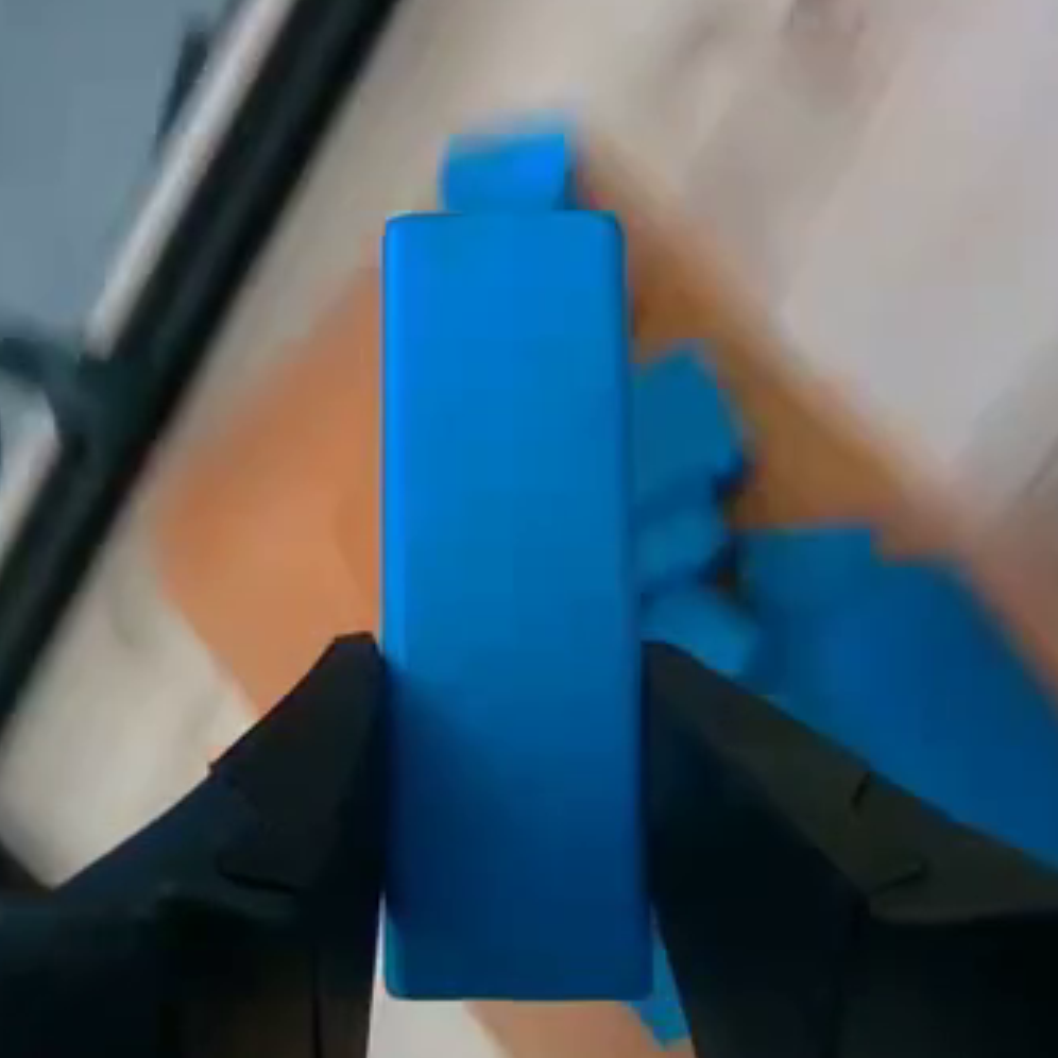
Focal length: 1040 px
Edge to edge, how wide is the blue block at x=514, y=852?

2.3 cm

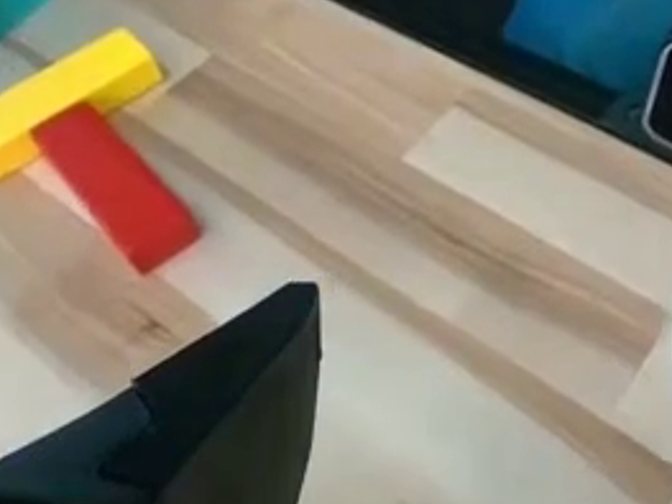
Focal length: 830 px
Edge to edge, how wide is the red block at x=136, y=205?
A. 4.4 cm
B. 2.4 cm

B.

